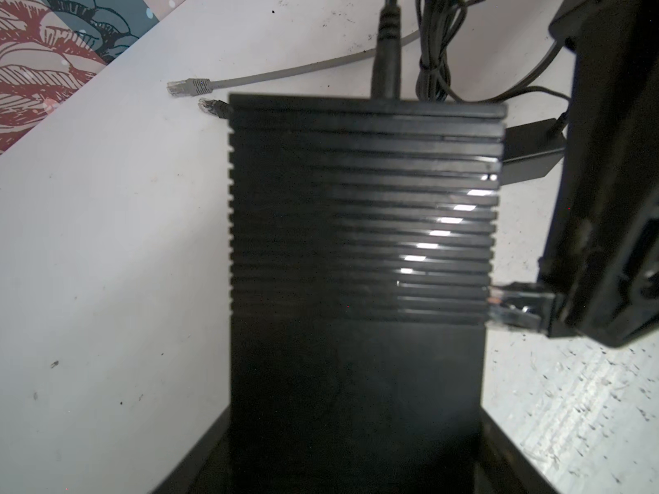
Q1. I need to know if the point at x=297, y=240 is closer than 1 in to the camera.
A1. No

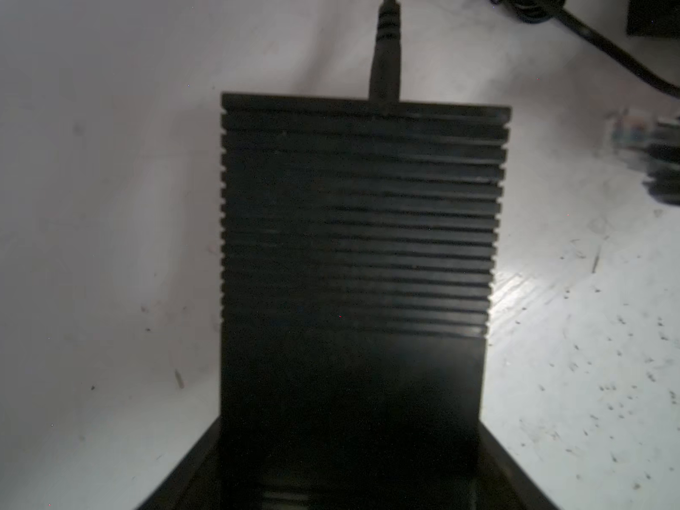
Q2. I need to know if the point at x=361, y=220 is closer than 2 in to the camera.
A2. No

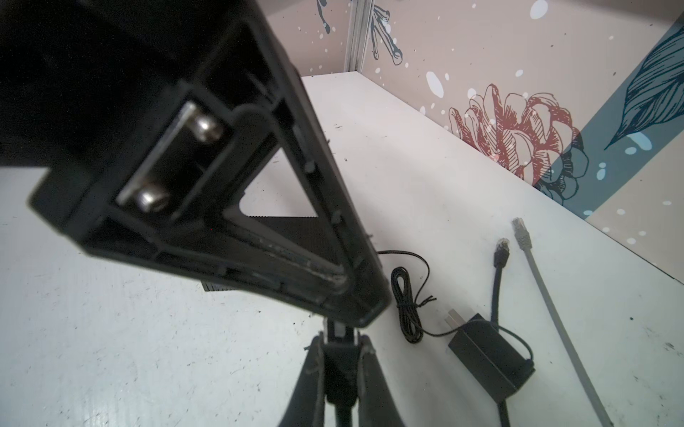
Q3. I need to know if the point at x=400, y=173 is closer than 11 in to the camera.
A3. No

